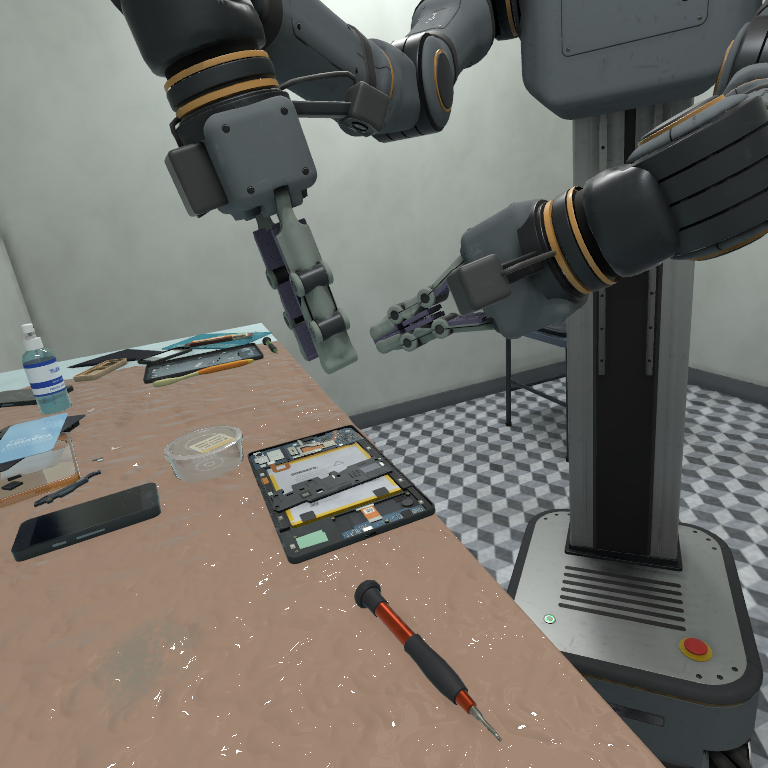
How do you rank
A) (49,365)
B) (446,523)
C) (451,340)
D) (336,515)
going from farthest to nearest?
1. (451,340)
2. (446,523)
3. (49,365)
4. (336,515)

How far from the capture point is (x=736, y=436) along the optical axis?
198.7cm

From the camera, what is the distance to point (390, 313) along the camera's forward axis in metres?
0.403

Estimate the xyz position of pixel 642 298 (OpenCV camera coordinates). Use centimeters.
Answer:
(44.4, -14.7, 88.7)

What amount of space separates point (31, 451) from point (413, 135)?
58.7cm

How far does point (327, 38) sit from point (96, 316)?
1955 millimetres

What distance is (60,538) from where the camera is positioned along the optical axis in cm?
43.7

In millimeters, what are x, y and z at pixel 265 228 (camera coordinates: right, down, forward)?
(-81, -106, 352)

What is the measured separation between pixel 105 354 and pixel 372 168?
146.1 cm

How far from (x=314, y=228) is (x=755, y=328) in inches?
75.29

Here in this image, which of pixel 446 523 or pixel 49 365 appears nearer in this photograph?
pixel 49 365

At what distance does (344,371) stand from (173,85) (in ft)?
6.959

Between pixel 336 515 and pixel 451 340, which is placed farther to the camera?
pixel 451 340

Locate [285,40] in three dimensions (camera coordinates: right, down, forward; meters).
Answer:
(-0.063, -0.220, 0.331)

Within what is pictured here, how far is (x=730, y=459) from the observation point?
72.39 inches

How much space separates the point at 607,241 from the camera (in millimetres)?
277

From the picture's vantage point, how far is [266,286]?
2196mm

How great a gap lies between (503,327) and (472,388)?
93.46 inches

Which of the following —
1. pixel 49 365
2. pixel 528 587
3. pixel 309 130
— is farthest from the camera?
pixel 309 130

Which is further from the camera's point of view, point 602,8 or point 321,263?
point 602,8

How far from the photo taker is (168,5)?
0.836 ft

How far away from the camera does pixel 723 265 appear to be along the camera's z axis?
224.6cm

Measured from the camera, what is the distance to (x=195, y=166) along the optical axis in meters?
0.290
